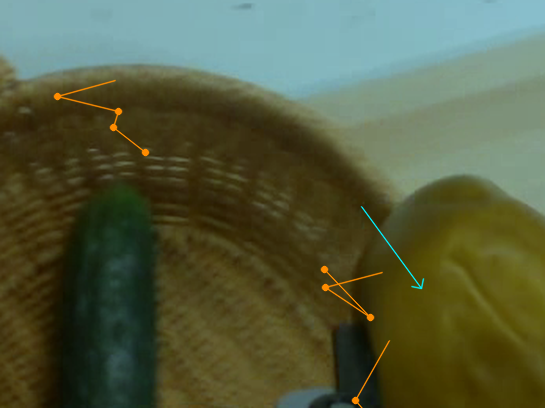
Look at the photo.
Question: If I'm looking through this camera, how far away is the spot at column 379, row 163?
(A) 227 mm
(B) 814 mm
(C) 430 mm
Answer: C

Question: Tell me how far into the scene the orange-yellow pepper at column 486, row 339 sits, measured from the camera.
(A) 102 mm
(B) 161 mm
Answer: B

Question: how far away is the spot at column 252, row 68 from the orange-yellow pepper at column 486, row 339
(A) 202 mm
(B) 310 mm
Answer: B

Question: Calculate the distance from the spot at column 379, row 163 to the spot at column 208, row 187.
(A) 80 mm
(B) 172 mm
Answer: A

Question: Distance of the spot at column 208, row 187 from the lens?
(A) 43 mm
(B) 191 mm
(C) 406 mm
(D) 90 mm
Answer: C

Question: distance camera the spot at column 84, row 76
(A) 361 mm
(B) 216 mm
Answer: A

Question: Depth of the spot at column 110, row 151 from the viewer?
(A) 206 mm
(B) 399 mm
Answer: B

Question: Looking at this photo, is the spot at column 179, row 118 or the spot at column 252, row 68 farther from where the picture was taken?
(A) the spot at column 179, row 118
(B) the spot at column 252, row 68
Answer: B

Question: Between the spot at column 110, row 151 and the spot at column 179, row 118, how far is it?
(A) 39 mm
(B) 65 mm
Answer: A

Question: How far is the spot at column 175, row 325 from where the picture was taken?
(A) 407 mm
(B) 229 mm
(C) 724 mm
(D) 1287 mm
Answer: A

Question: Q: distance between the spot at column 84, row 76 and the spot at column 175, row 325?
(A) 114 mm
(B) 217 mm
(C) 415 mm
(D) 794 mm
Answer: A

